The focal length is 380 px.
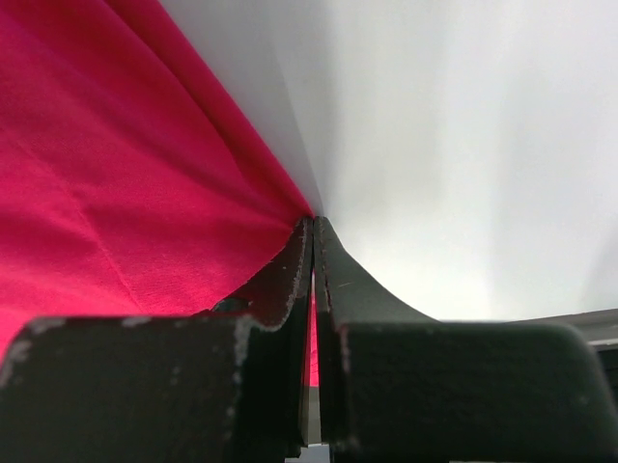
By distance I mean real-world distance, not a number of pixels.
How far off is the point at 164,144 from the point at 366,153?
0.070m

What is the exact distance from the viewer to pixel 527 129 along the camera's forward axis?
136mm

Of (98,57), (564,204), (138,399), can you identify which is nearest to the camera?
(138,399)

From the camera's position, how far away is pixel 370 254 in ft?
0.547

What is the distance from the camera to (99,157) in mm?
130

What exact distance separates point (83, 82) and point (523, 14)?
0.443 feet

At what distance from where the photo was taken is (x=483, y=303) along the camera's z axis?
183 mm

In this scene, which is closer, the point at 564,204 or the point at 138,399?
the point at 138,399

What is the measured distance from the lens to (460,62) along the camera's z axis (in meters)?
0.123

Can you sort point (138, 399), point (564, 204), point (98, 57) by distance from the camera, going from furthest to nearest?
1. point (564, 204)
2. point (98, 57)
3. point (138, 399)

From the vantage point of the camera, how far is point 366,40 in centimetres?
12.0

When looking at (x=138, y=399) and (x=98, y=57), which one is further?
(x=98, y=57)

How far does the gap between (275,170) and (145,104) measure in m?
0.048

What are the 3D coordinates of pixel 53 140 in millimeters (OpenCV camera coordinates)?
(-84, -28, 127)

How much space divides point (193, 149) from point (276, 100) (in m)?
0.033

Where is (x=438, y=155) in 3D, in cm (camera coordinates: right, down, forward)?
(4.8, -2.7, 14.2)

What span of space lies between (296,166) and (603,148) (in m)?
0.113

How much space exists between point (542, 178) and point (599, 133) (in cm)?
2.3

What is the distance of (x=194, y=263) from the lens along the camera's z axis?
158 millimetres

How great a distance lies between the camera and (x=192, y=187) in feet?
0.460

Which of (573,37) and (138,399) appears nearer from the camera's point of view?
(138,399)

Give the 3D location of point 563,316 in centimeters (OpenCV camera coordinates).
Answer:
(12.6, 4.4, 18.7)

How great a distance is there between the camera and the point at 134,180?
135mm
